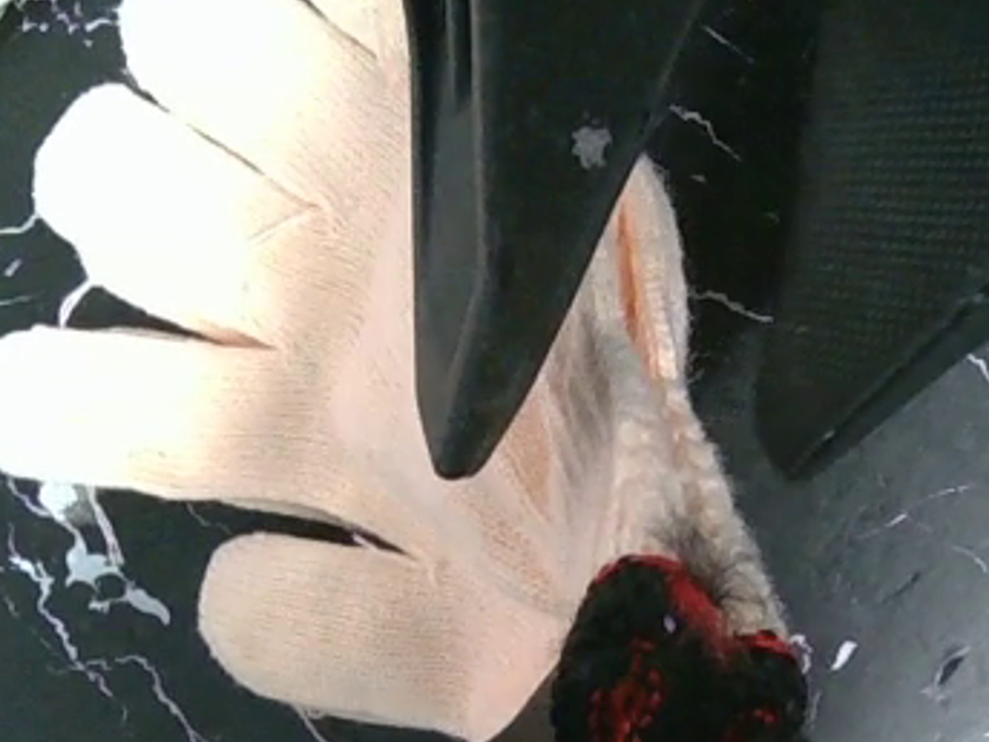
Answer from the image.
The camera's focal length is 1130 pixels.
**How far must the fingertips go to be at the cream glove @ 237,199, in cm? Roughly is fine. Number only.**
13

